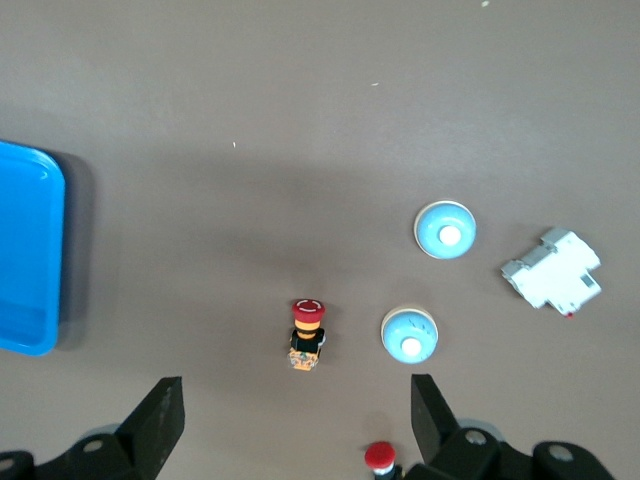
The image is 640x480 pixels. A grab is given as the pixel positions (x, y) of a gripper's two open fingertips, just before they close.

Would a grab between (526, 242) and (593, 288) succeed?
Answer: Yes

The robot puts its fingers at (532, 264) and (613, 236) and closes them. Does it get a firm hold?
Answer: No

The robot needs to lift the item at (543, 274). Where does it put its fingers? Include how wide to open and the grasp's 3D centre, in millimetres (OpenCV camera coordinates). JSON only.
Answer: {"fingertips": [[543, 313], [598, 246]], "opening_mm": 88, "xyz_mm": [265, 42, 410]}

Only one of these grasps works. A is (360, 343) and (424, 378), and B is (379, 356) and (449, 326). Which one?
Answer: B

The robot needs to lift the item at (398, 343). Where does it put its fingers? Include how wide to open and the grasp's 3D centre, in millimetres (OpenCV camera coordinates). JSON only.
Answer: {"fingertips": [[373, 337], [445, 325]], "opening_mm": 82, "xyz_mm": [100, 104, 444]}

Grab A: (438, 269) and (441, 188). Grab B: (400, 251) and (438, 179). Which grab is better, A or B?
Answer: A

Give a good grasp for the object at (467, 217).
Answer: [[415, 255], [473, 201]]

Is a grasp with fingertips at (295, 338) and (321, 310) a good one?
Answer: No

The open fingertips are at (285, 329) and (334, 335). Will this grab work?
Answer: Yes

